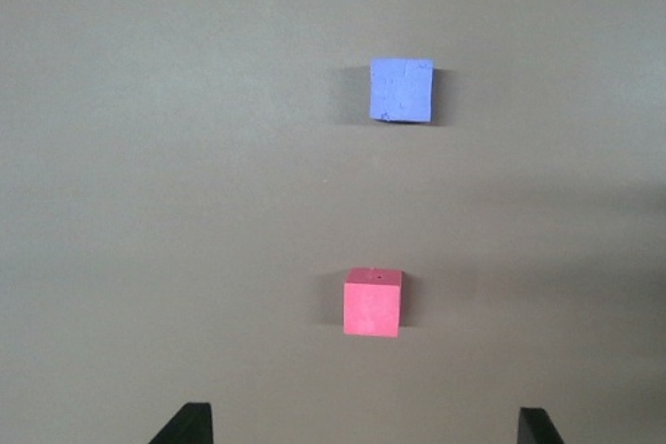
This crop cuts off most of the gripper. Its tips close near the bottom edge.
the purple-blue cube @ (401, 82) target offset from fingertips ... Right 0.5 inches, then up 7.4 inches, then forward 14.2 inches
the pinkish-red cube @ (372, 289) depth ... 21.8 inches
